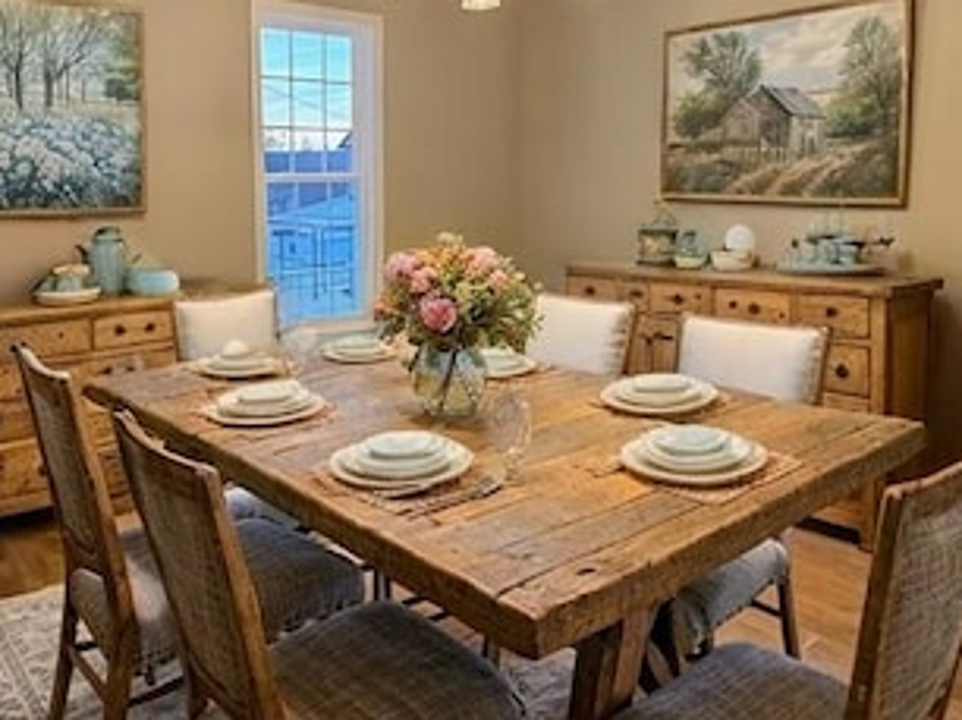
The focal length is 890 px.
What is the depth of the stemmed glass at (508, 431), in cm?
203.5
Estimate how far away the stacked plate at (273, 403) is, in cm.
212.9
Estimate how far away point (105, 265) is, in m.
3.71
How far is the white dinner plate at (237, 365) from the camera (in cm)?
253.3
